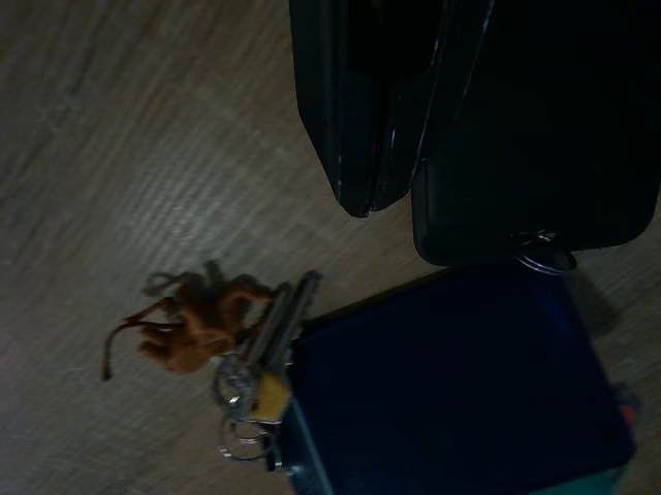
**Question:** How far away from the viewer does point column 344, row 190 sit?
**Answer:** 87 millimetres

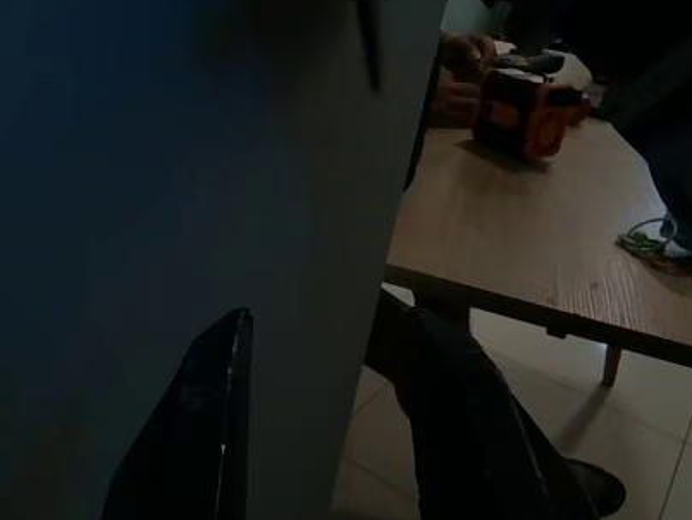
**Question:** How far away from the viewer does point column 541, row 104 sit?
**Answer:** 768 millimetres

